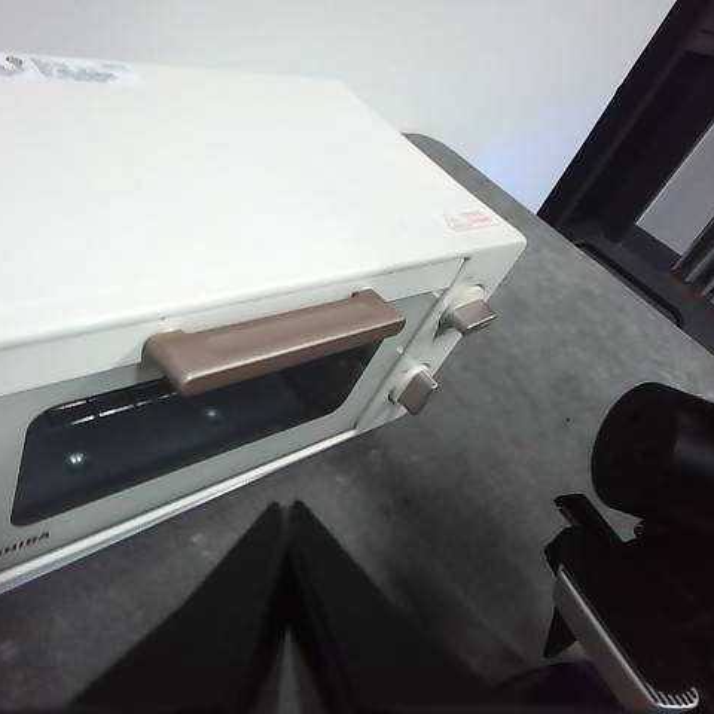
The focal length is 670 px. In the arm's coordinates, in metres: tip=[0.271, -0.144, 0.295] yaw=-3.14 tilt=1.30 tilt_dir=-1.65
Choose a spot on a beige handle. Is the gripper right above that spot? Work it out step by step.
Beige handle: pixel (214, 357)
Where the gripper would land: below the image
Offset right in the image ~ -0.011 m
Offset up in the image ~ 0.134 m
Image right, in the arm's axes = (cos(yaw), sin(yaw)) = (cos(-3.14), sin(-3.14)) = (-1.000, -0.002)
Image up, in the arm's axes = (-sin(yaw), cos(yaw)) = (0.002, -1.000)
Move = offset right * image right + offset up * image up = -0.011 * (-1.000, -0.002) + 0.134 * (0.002, -1.000) = (0.011, -0.134) m
New position = tip + move = (0.271, -0.144) + (0.011, -0.134) = (0.282, -0.278) m
Length of the move = sqrt(0.011**2 + (-0.134)**2) = 0.134 m
Lined up (within 0.02 m)? 0.134 >= 0.02, so no
